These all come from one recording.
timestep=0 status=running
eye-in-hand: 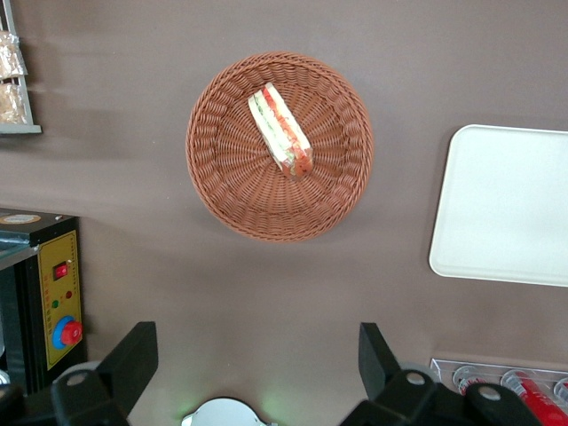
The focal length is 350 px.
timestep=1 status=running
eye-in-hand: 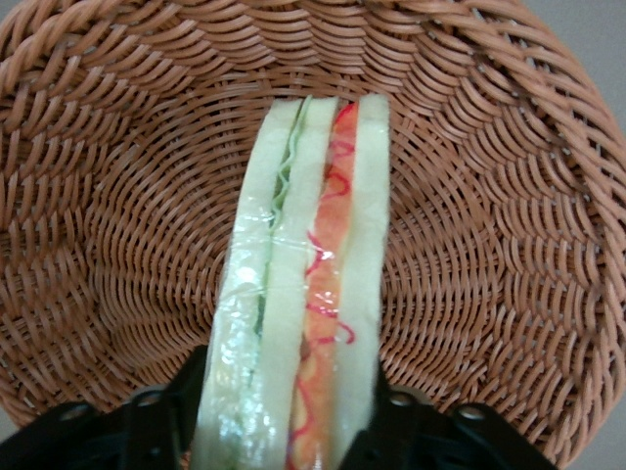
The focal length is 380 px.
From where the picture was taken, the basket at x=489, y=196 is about 6.8 in away.
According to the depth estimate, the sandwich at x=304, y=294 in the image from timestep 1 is 4.5 in from the camera.
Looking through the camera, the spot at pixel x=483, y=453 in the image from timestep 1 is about 3.6 in away.
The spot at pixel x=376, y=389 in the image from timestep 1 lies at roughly 4.6 in from the camera.
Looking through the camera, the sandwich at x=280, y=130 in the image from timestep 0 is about 18.9 in away.
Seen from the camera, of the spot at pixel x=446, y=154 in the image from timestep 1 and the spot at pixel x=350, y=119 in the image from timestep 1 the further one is the spot at pixel x=446, y=154 in the image from timestep 1.
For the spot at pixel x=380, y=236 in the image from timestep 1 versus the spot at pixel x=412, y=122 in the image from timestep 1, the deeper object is the spot at pixel x=412, y=122 in the image from timestep 1.
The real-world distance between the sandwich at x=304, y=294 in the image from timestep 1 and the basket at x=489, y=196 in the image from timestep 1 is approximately 4.2 in.
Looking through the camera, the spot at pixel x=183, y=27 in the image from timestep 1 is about 5.4 in away.
